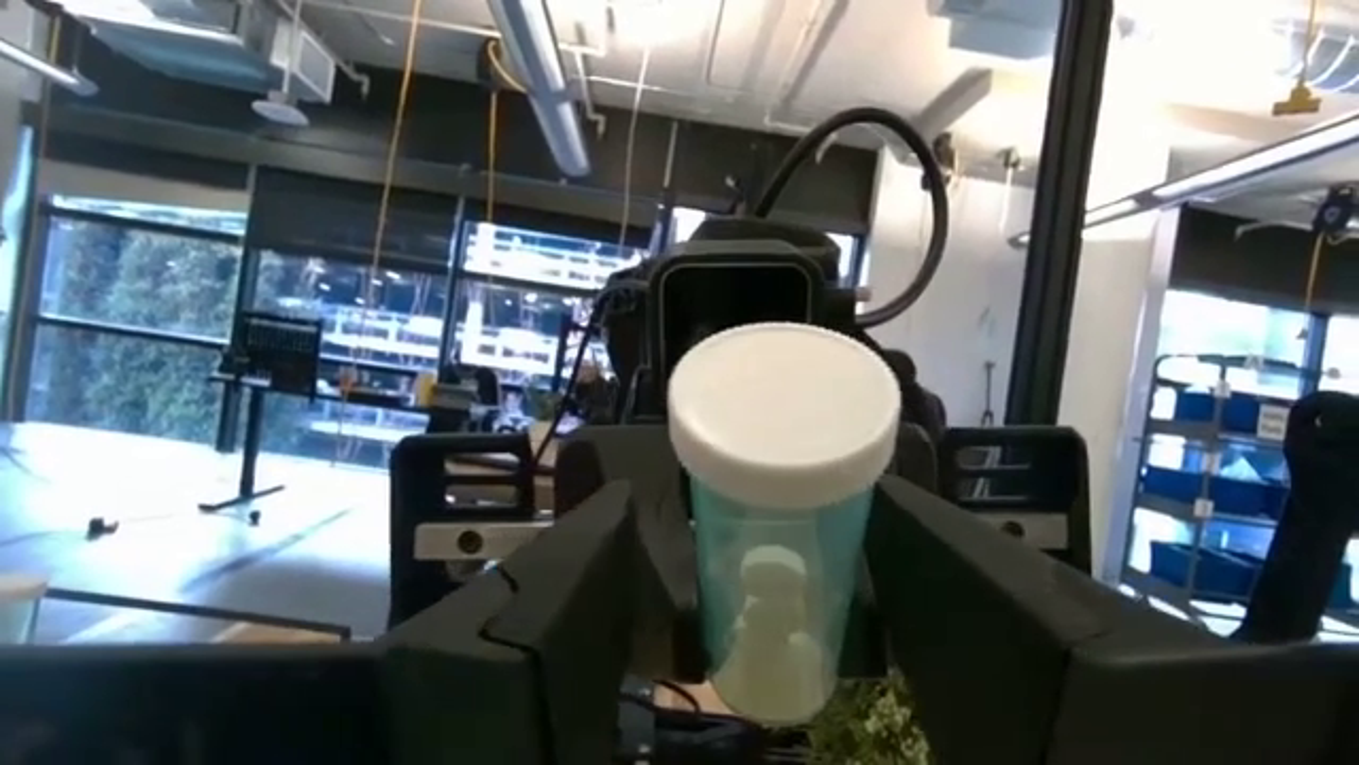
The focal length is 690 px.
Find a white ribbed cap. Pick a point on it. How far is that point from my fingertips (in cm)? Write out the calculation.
Where the fingertips would meet: pixel (750, 509), depth ≈ 11.0 cm
White ribbed cap: pixel (786, 394), depth ≈ 7.9 cm
Ahead = object depth − fingertip depth = 7.9 − 11.0 = -3.1 cm
Right of the fingertips ≈ 0.1 cm
Down from the fingertips ≈ -1.8 cm
Total distance = √(ahead² + right² + down²) = √((-3.1)² + 0.1² + (-1.8)²) = 3.6 cm
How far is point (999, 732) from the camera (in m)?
0.069
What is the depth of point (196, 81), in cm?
416.5
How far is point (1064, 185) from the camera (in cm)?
63.0
